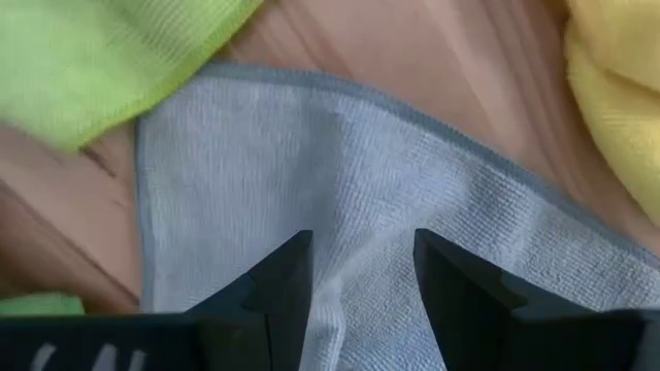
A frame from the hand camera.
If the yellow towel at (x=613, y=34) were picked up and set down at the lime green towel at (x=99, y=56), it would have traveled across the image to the left.
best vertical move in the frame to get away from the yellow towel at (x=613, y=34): down
